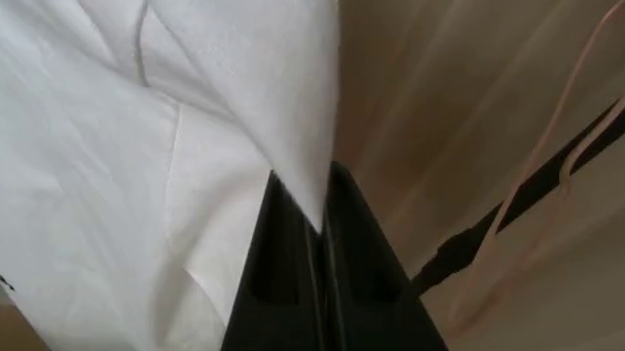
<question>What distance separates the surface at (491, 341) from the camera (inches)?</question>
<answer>30.4</answer>
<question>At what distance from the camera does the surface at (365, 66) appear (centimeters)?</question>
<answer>75.7</answer>
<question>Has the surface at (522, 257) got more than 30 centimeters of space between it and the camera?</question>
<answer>Yes</answer>
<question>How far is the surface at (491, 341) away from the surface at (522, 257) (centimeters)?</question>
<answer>19.8</answer>
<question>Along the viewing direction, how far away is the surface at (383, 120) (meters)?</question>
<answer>0.725</answer>
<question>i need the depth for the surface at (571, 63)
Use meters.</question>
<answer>0.508</answer>
